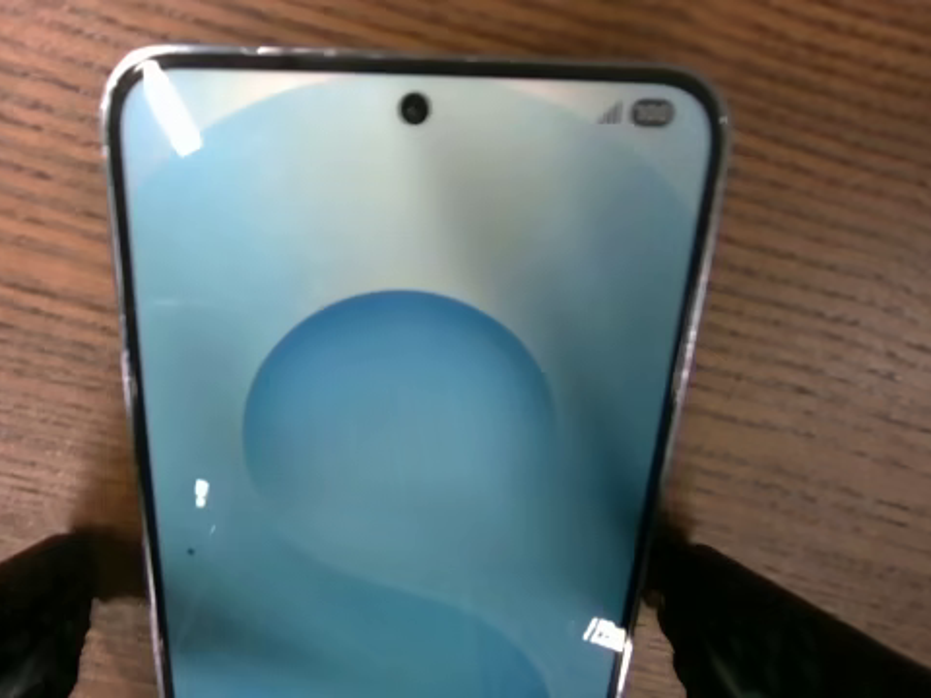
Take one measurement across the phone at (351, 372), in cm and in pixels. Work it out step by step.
True size: about 7.5 cm
Edge pixels: (125, 372), (685, 372)
Apparent size = 685 - 125 = 560 px
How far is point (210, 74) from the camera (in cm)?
7.3
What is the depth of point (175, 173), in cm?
7.5
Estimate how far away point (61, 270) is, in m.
0.084
